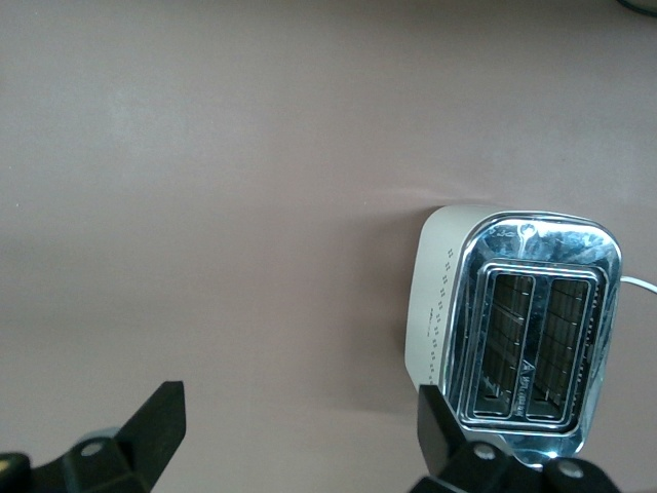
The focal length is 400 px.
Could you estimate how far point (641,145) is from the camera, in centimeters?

51.4 cm

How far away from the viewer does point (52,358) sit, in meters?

0.540 m

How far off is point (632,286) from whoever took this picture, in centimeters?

54.3 cm

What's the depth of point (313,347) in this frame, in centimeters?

54.5 cm

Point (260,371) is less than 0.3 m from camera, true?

no

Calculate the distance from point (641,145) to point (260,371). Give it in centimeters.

58.9 cm

